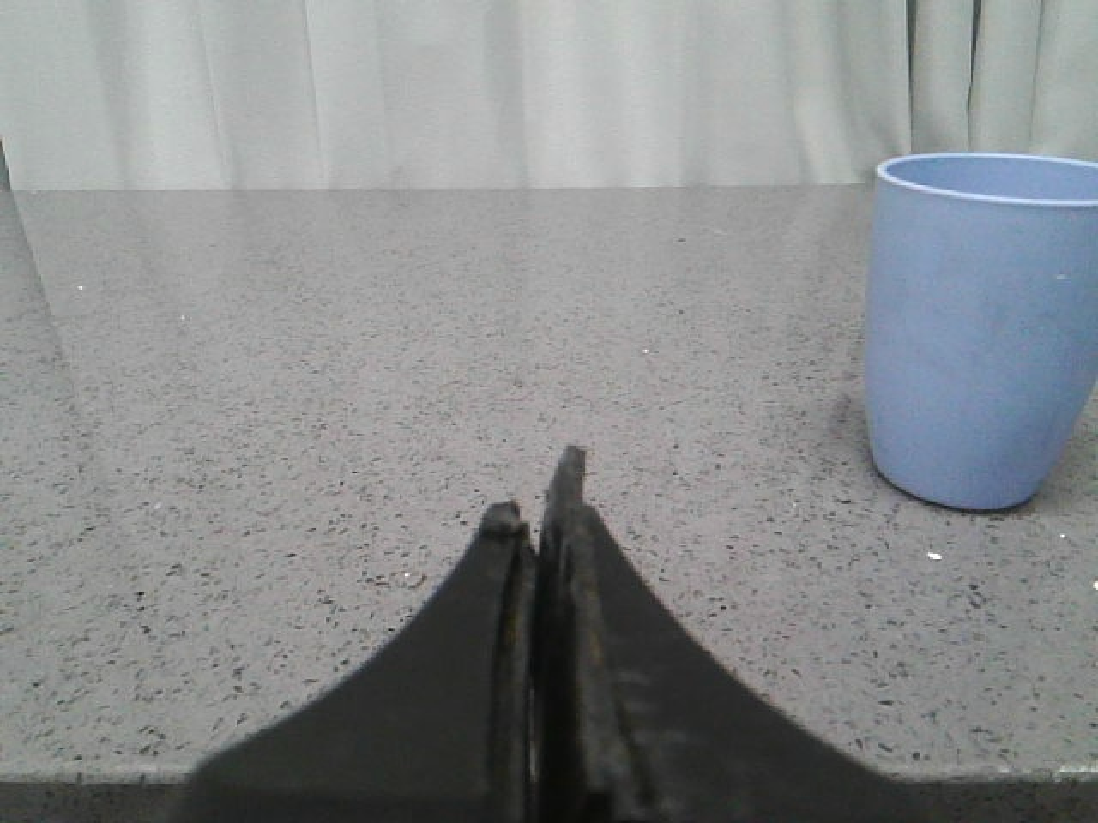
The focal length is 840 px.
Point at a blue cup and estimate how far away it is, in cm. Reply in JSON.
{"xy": [982, 300], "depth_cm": 24.2}
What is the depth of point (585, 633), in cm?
8.3
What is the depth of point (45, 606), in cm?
24.3
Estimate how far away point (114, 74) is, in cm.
73.1
